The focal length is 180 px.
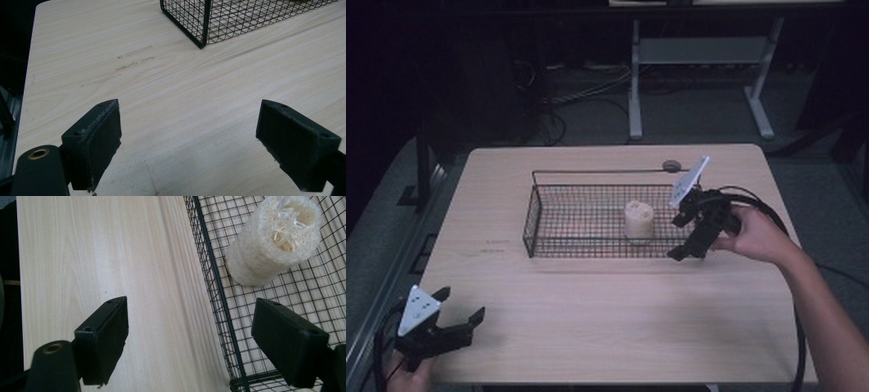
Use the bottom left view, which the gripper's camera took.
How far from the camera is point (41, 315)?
22.8cm

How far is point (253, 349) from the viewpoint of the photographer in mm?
206

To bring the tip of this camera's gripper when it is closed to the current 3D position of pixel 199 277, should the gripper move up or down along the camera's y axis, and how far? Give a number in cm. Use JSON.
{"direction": "up", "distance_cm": 2.8}

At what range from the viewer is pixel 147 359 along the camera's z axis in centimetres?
21.2

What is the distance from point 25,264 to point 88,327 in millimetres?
252

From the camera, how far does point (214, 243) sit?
0.234 metres

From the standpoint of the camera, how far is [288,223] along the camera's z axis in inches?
5.78

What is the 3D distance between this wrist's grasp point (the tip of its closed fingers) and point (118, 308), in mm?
44

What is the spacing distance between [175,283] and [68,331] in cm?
14.7

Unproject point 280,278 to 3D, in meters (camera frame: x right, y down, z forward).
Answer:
(0.134, -0.020, 0.220)

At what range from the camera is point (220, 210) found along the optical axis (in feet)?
0.792

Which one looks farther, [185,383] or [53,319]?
[53,319]

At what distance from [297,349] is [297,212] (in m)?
0.134

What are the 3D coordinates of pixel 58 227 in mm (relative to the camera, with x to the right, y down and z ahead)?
(-163, -95, 251)

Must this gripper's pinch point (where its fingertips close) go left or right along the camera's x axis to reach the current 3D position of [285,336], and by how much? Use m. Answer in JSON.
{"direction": "right", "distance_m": 0.038}

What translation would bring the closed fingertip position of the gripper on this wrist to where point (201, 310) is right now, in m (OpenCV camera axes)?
(0.027, 0.014, 0.106)

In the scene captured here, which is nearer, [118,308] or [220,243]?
[118,308]

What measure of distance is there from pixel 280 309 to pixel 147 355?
168mm

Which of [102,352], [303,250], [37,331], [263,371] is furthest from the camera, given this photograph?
[37,331]

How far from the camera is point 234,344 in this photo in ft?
0.459

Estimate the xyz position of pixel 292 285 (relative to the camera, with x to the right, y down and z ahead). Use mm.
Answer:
(148, -10, 217)

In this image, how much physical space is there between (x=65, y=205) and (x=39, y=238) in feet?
0.199

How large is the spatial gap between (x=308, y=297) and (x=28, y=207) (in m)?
0.403

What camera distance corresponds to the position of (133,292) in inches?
8.95

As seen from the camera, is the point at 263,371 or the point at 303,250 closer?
the point at 303,250

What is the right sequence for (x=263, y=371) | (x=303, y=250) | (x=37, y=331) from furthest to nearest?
(x=37, y=331)
(x=263, y=371)
(x=303, y=250)

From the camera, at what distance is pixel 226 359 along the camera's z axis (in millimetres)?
207
